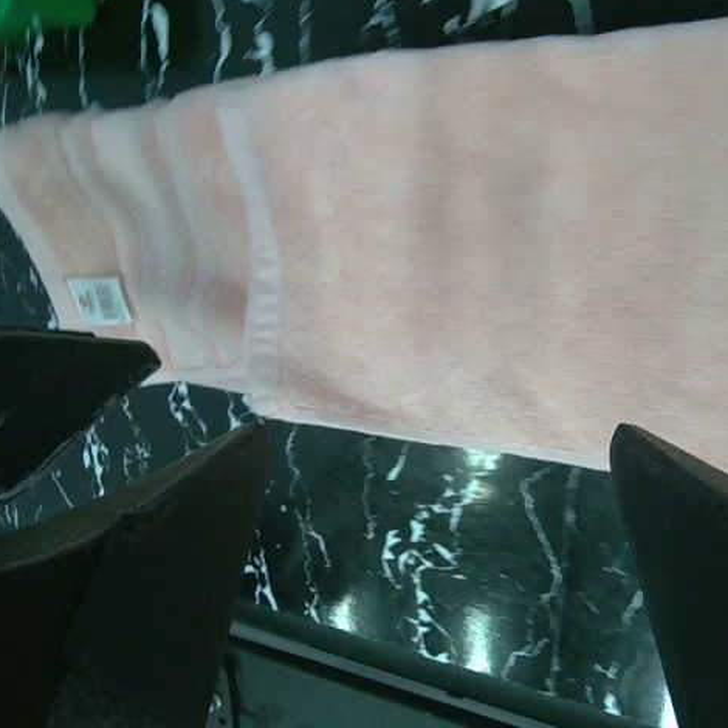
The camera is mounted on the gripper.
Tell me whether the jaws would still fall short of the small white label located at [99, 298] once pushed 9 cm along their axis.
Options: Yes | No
Yes
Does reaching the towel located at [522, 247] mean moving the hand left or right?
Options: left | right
right
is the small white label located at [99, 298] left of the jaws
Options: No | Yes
Yes
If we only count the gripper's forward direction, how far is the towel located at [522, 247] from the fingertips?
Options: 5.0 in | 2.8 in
5.0 in
